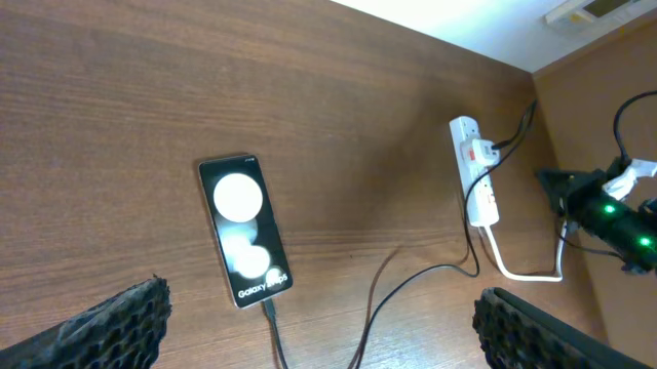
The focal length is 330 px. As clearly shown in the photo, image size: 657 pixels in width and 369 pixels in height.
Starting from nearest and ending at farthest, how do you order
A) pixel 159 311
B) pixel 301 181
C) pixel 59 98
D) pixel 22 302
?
pixel 159 311
pixel 22 302
pixel 59 98
pixel 301 181

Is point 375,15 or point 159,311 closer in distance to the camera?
point 159,311

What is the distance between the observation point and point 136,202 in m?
0.333

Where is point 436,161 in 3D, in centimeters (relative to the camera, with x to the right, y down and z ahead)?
(19.3, -4.3, 59.8)

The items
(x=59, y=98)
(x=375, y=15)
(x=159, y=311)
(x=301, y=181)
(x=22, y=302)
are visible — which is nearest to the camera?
(x=159, y=311)

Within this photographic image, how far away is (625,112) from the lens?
2.449 ft

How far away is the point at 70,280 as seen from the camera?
291mm

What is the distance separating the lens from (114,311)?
7.4 cm

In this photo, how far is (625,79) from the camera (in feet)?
2.456

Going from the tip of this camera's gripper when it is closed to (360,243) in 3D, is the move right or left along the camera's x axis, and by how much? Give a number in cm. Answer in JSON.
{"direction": "right", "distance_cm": 4.5}

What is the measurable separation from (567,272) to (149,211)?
85.5cm

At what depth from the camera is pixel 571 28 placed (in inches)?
28.64

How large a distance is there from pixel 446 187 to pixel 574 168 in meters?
0.480

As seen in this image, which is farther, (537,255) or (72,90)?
(537,255)

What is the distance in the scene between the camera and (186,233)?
0.350 metres

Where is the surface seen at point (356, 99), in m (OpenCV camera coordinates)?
(0.044, -0.137, 0.533)

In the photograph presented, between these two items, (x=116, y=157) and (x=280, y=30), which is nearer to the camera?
(x=116, y=157)

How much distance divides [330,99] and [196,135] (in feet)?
0.682

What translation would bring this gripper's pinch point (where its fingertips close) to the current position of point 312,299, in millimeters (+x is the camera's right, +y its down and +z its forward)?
(-19, 106, 311)

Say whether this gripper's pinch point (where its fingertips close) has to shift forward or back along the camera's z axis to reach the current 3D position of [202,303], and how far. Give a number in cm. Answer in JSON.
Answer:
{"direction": "forward", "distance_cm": 24.6}

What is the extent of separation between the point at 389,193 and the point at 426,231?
91mm

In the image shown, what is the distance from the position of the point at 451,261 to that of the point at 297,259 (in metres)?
0.282

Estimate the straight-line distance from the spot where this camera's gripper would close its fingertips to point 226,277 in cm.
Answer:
29.4

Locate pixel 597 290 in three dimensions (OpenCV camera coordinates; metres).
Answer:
(0.651, 0.255, 0.799)

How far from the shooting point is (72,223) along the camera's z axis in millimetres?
301

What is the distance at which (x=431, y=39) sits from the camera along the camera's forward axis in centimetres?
69.1

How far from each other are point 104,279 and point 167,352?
0.091m
